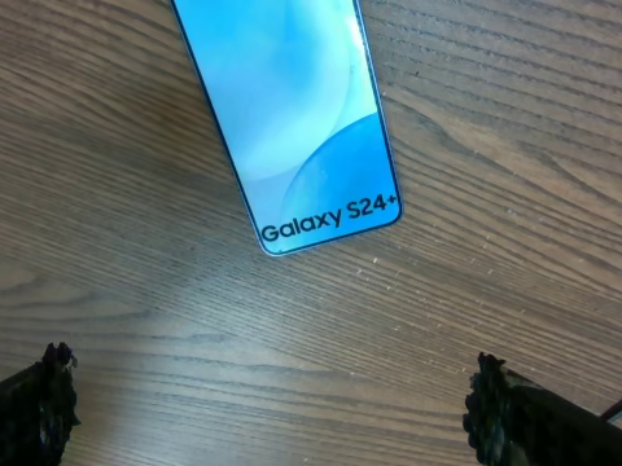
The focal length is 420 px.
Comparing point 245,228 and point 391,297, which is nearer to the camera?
point 245,228

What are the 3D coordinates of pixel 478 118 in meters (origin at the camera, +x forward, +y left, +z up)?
(0.209, -0.080, 0.055)

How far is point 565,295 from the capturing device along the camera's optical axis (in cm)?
25.2

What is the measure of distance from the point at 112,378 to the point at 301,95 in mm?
212

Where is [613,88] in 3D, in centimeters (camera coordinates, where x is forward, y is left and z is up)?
(20.8, -14.1, 6.8)

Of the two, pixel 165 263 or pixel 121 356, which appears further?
pixel 121 356

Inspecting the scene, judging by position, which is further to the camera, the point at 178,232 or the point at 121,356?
the point at 121,356

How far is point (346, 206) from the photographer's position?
21.4 cm

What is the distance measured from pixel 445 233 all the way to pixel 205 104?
5.57 inches

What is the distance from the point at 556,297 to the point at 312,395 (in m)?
0.157

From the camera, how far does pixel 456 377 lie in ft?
0.897

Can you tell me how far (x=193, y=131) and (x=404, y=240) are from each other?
125 millimetres

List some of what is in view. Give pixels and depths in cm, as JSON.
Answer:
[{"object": "slim blue-screened phone", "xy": [296, 117], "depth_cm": 19.5}]

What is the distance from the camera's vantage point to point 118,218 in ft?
0.720

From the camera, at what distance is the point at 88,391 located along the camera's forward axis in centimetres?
26.6

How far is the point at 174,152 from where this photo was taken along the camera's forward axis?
207mm

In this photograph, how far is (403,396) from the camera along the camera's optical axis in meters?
0.278

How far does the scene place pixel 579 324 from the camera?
0.855 feet
